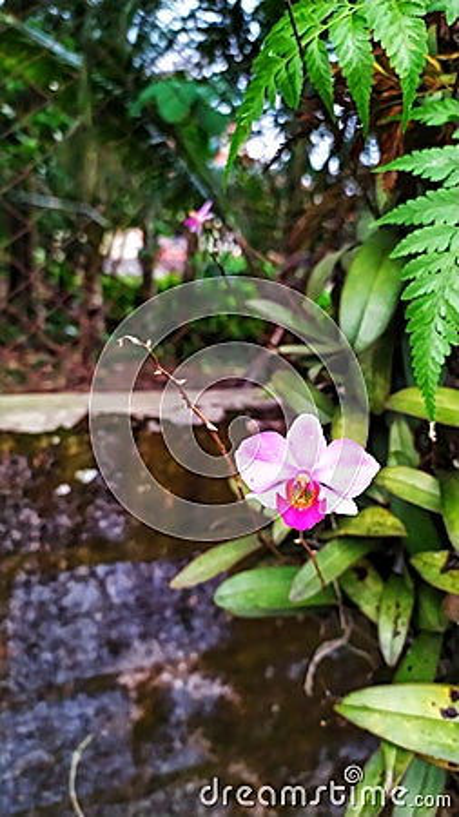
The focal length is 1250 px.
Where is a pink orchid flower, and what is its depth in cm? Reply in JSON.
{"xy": [305, 472], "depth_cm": 45.1}
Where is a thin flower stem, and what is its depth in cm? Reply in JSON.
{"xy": [205, 423], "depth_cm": 47.2}
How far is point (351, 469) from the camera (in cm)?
45.1
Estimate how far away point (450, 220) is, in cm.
47.6
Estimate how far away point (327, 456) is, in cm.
44.7
